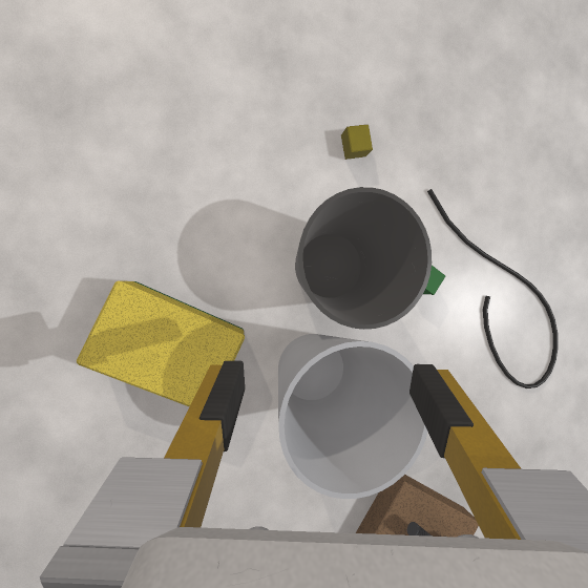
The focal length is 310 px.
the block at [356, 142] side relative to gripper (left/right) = right
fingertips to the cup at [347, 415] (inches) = 1.0 to the right / 3.9 down / 3.4 forward
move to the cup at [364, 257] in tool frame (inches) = 1.7 to the right / 0.4 up / 6.3 forward
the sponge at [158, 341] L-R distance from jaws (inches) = 4.5 to the left
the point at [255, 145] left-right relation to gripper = left
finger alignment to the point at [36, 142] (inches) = 8.5 to the left / 4.0 up
